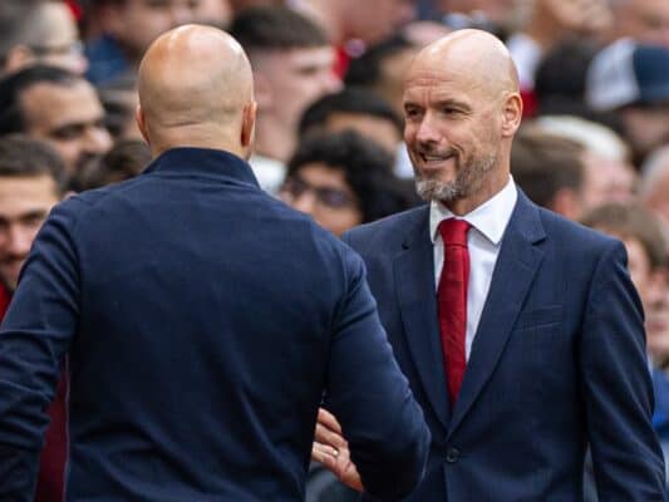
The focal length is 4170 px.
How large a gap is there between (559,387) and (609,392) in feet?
0.55

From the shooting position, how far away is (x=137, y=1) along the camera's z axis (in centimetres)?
2204

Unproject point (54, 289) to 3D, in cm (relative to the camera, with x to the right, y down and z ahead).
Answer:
(-61, 8, 910)

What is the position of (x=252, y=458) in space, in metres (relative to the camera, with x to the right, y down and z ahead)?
(-0.18, 0.47, 9.38)

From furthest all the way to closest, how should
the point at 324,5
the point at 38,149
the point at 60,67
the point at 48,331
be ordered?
the point at 324,5 → the point at 60,67 → the point at 38,149 → the point at 48,331

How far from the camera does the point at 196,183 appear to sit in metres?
9.51

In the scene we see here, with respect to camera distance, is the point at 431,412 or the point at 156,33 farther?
the point at 156,33

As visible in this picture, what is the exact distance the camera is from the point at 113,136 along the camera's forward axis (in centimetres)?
1909

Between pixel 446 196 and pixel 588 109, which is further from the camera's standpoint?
pixel 588 109

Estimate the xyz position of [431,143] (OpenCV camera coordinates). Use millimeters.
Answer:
(243, -270, 10493)

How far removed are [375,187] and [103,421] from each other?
6984mm

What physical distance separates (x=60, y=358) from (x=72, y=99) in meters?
8.08

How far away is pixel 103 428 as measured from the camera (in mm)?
9296

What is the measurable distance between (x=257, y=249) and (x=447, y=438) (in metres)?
1.36

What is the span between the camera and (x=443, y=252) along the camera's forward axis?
10.8 m

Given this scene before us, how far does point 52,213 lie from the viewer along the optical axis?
9.35m

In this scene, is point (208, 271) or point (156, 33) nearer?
point (208, 271)

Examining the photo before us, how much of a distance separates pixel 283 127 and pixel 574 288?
32.5 feet

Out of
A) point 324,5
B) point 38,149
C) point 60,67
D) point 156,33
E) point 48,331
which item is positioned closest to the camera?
point 48,331

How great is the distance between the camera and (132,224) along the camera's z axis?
9366mm

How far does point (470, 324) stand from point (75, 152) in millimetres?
6584

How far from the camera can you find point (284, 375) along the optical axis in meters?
9.38

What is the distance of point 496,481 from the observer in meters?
10.5
